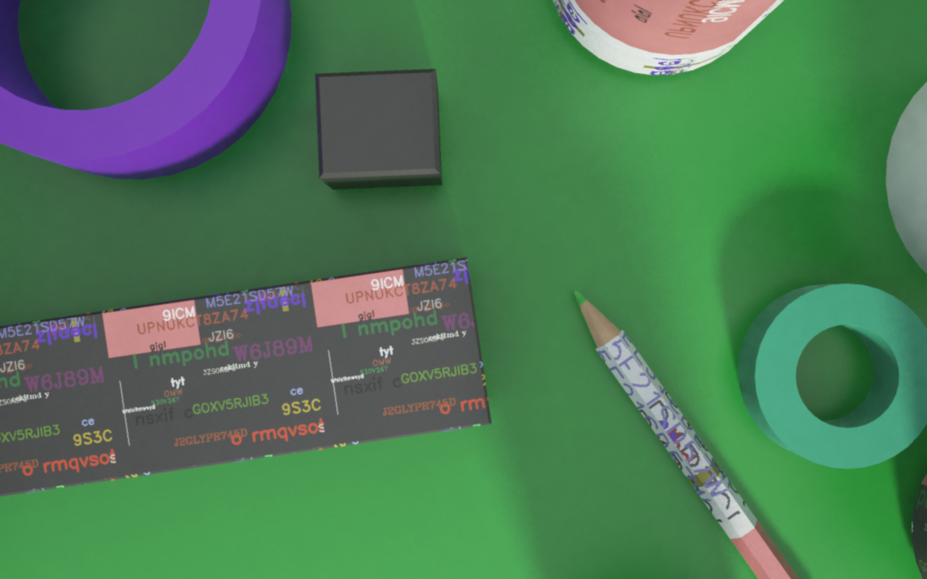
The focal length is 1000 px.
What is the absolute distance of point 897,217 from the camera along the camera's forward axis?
0.324 meters

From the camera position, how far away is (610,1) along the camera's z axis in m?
0.270

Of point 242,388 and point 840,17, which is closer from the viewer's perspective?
point 242,388

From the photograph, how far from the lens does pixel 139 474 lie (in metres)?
0.289

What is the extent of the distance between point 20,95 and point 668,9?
18.7 centimetres

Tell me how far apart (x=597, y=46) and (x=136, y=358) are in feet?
0.553

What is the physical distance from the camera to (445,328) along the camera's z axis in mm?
289

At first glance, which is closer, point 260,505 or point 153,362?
point 153,362

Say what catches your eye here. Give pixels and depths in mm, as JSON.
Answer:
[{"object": "block", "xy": [379, 129], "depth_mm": 294}]

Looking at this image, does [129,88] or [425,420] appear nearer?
[425,420]

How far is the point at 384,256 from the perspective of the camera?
0.327 metres

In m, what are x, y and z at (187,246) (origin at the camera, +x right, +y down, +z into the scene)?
(-0.090, -0.014, 0.327)

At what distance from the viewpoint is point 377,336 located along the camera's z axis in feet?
0.947

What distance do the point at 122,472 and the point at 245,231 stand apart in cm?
8.6

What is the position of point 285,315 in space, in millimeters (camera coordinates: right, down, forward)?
(-51, 7, 289)

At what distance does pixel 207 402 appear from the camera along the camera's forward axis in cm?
28.9

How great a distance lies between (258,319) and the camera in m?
0.289

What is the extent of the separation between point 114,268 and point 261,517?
0.310 ft
